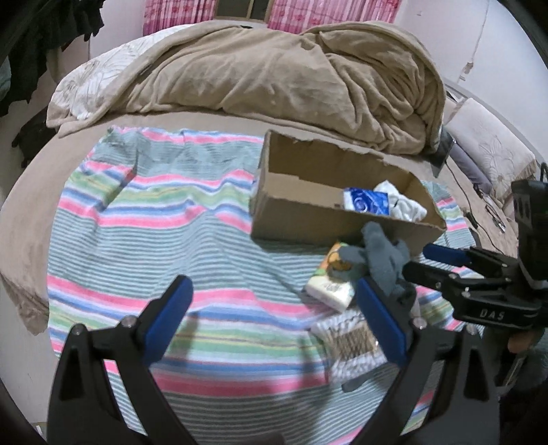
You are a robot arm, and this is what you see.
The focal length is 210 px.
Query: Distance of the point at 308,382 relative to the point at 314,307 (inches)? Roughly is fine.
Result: About 3 inches
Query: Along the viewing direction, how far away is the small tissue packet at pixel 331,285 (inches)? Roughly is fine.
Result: About 7 inches
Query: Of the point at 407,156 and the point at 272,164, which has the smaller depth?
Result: The point at 272,164
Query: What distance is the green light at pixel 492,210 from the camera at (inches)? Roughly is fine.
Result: Not in the image
